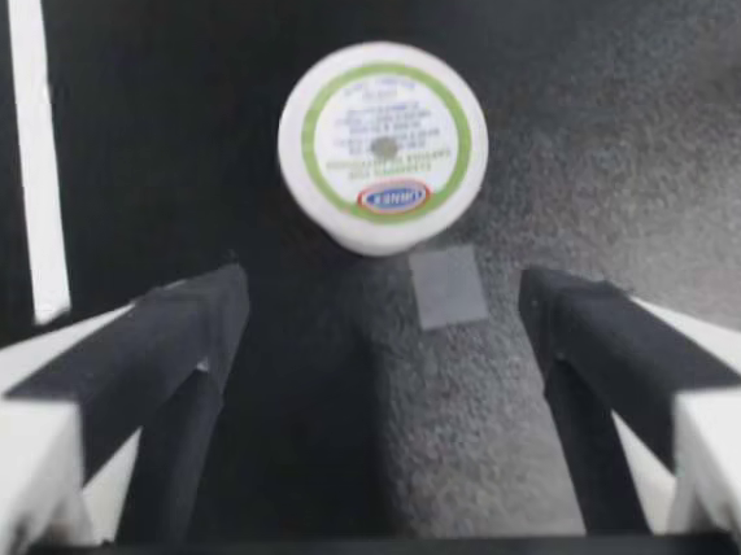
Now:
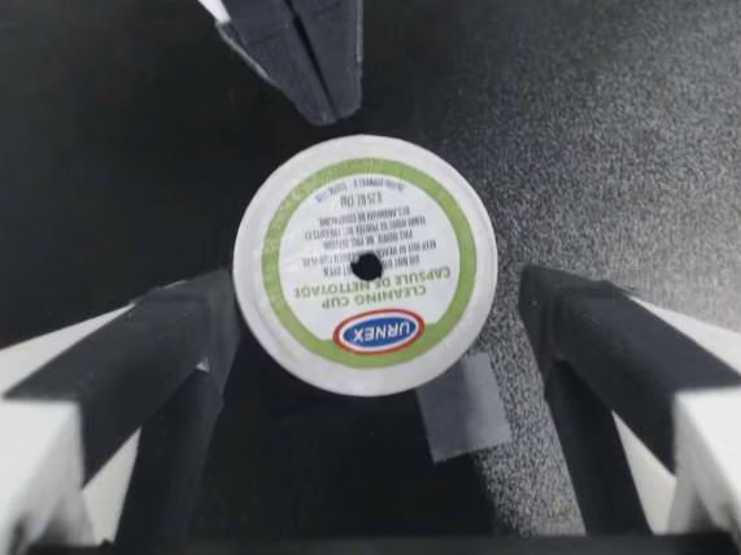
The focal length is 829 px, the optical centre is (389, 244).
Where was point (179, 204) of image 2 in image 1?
[226, 104]
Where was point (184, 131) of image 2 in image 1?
[234, 46]
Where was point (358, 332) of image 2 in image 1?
[377, 197]
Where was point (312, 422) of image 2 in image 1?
[324, 289]
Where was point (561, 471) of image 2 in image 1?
[526, 344]
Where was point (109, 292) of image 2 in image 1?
[162, 170]
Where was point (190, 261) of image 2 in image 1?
[231, 151]
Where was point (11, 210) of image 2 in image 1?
[83, 97]
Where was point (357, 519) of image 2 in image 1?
[356, 370]
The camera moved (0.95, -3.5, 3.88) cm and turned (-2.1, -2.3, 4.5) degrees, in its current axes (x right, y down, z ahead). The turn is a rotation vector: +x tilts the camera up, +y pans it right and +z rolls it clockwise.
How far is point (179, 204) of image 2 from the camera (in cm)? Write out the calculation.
Same point in image 1: (226, 104)
Lens distortion: small
Corrected for the turn = (226, 104) rotated by (2.1, 2.3, -4.5) degrees = (248, 86)
Parallax in y = 86 - 204 = -118 px
Pixels from centre = 86 - 244 = -158 px
Depth = (focal length * move down - pixels from centre * move ahead) / parallax = (829 * (-3.5) - (-158) * 3.88) / (-118) = (-2901.5 - (-613.04)) / (-118) = -2288.46 / (-118) = 19.4 cm
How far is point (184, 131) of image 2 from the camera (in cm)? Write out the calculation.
Same point in image 1: (234, 46)
Lens distortion: small
Corrected for the turn = (234, 46) rotated by (2.1, 2.3, -4.5) degrees = (251, 27)
Parallax in y = 27 - 131 = -104 px
Pixels from centre = 27 - 244 = -217 px
Depth = (focal length * move down - pixels from centre * move ahead) / parallax = (829 * (-3.5) - (-217) * 3.88) / (-104) = (-2901.5 - (-841.96)) / (-104) = -2059.54 / (-104) = 19.8 cm
